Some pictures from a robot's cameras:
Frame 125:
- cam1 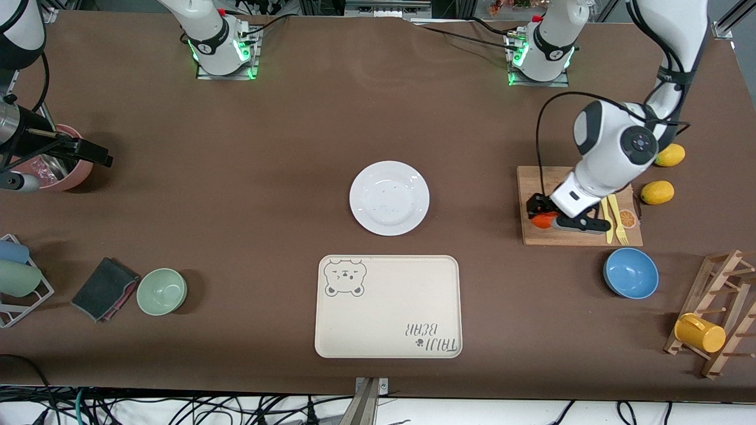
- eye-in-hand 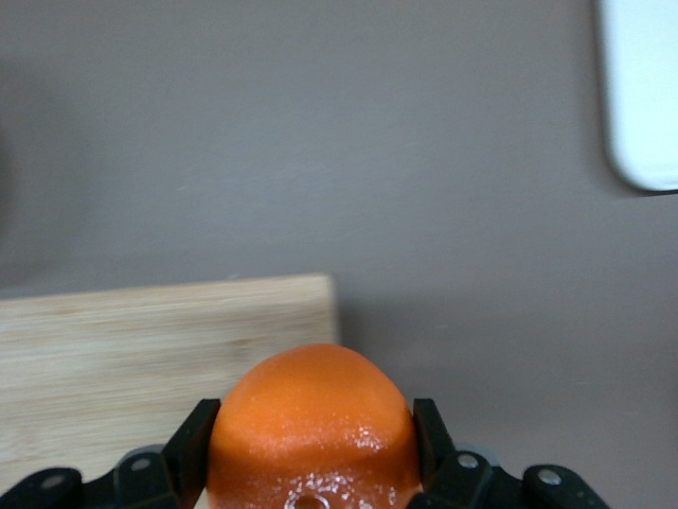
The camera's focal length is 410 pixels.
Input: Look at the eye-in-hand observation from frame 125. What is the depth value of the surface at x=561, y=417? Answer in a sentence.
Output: Looking through the camera, the surface at x=561, y=417 is about 27.3 cm away.
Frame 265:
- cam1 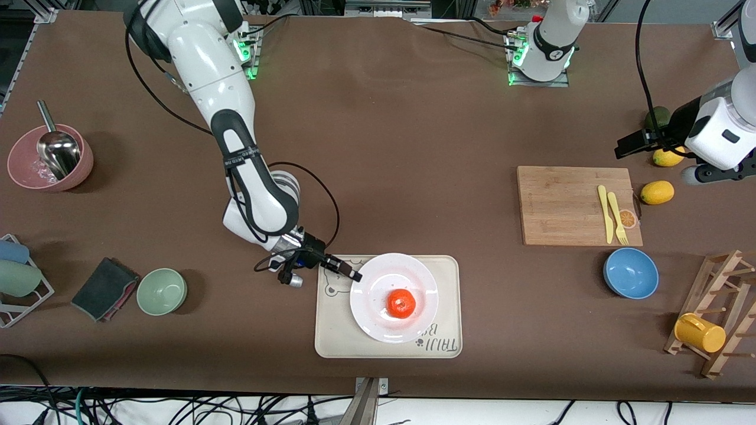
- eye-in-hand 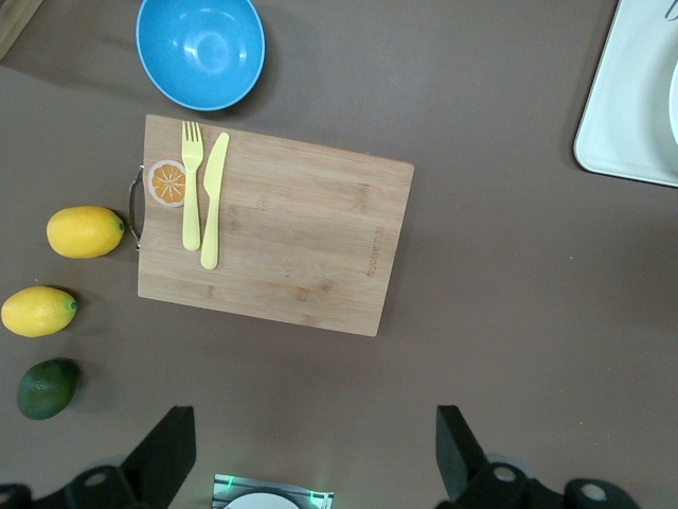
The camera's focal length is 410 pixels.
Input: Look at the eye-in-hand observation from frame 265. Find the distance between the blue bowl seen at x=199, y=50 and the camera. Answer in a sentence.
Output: The distance from the camera to the blue bowl seen at x=199, y=50 comes out to 47.1 cm.
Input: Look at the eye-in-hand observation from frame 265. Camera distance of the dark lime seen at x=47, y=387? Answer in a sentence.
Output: The image puts the dark lime seen at x=47, y=387 at a depth of 54.3 cm.
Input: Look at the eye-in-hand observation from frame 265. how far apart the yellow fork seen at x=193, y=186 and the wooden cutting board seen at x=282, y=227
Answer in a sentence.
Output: The actual distance between the yellow fork seen at x=193, y=186 and the wooden cutting board seen at x=282, y=227 is close to 11.9 cm.
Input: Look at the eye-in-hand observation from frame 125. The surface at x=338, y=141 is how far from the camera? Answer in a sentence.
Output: The camera is separated from the surface at x=338, y=141 by 25.7 cm.
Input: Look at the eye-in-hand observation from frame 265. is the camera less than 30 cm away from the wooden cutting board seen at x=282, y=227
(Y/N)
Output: N
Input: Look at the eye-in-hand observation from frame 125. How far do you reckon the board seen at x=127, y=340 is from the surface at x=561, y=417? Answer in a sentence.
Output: The estimated distance from the surface at x=561, y=417 to the board seen at x=127, y=340 is 28.0 cm.
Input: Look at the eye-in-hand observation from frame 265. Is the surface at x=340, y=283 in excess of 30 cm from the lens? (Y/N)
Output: Y
